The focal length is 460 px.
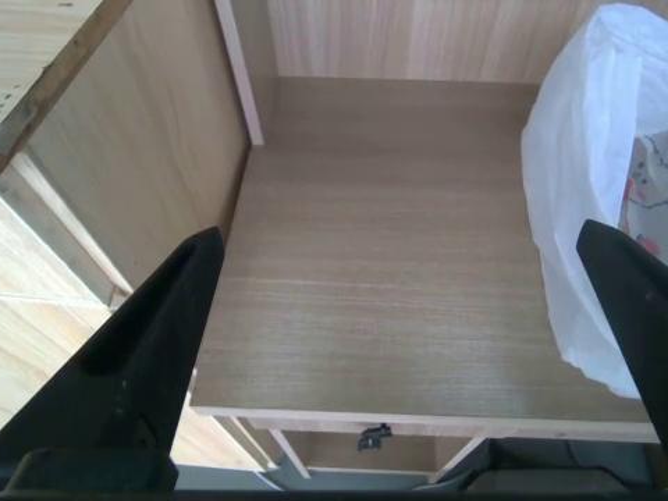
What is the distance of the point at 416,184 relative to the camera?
54.2 centimetres

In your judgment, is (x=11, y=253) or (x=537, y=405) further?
(x=537, y=405)

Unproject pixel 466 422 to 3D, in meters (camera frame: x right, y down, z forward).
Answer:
(0.112, 0.147, 0.389)

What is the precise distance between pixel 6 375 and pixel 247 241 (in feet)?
0.971

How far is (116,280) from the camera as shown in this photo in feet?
1.117

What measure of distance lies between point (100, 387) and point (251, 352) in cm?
35.6

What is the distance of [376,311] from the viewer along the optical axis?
0.447 meters

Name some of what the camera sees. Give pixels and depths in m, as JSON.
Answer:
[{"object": "bag", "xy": [663, 209], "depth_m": 0.490}]

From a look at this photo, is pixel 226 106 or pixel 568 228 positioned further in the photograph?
pixel 226 106

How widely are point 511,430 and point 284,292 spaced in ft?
0.794

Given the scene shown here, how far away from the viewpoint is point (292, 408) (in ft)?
1.303

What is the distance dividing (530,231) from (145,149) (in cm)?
38.8

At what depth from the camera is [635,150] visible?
526mm

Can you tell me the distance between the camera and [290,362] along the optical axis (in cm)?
42.0

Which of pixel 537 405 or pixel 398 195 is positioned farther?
pixel 398 195

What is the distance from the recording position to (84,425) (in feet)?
0.242

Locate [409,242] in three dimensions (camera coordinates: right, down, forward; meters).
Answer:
(0.079, -0.007, 0.494)

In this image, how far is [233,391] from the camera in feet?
1.336
